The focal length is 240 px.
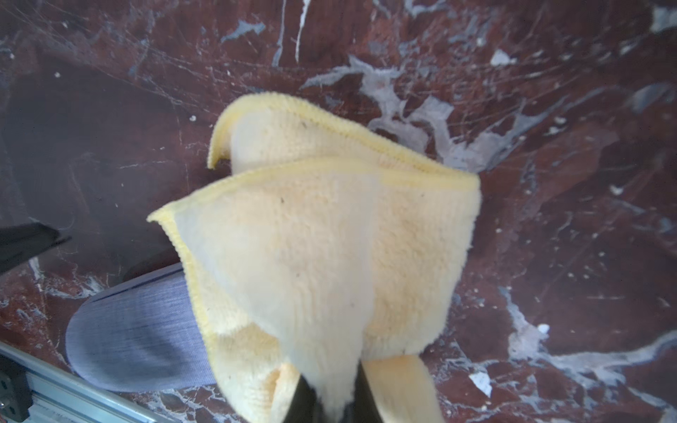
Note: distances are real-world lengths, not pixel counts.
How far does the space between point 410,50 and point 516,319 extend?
0.422 feet

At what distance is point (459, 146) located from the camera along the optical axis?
0.102 metres

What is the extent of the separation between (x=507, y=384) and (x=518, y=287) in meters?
0.057

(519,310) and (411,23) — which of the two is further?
(519,310)

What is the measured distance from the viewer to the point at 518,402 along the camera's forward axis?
13.2 cm

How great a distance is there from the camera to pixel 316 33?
101 mm

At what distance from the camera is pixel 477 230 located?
0.111 meters

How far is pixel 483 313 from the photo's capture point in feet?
0.399

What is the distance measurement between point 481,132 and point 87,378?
0.776ft

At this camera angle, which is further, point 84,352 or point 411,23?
point 84,352

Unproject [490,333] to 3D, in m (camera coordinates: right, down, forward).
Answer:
(0.083, 0.059, 0.124)

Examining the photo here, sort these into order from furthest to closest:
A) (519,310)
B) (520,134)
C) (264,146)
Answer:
(519,310), (520,134), (264,146)

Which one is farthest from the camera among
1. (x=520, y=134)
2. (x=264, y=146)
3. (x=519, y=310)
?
(x=519, y=310)

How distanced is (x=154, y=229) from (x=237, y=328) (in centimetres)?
9.4

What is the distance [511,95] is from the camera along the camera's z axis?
9.4 cm

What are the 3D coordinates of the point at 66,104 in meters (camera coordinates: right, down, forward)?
(-0.152, -0.058, 0.136)

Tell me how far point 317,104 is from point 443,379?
15.6cm

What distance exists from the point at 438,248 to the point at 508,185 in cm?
5.2

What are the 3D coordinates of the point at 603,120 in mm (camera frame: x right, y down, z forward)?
(103, -32, 90)

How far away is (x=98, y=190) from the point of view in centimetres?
14.9

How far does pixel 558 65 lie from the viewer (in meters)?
0.088

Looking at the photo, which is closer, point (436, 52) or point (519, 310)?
point (436, 52)

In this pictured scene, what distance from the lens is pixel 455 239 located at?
81 mm
